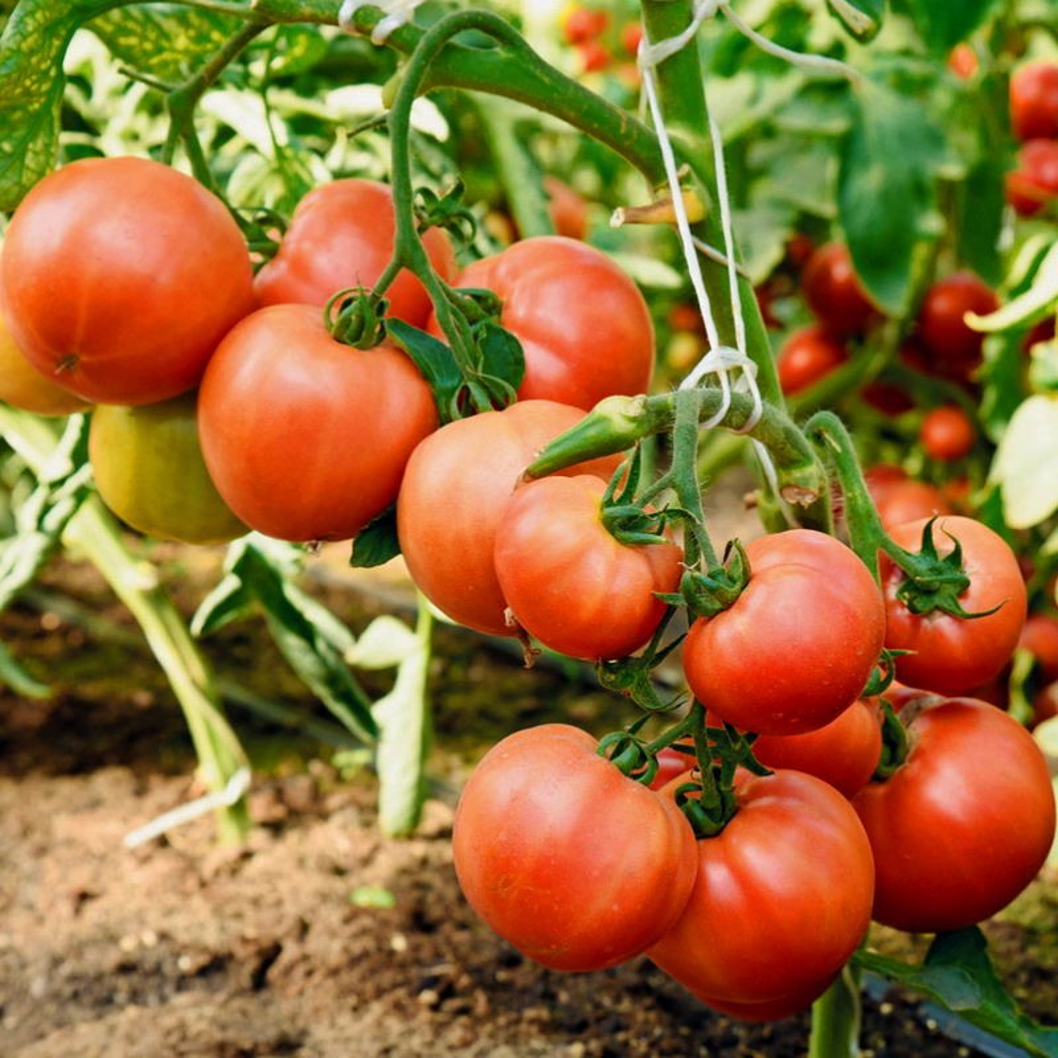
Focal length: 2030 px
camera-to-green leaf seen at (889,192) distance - 100.1 cm
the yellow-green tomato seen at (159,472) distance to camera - 67.1 cm
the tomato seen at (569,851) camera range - 56.8 cm
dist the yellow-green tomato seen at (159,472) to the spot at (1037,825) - 30.5 cm
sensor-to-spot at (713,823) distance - 59.7 cm
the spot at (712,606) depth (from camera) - 56.0 cm
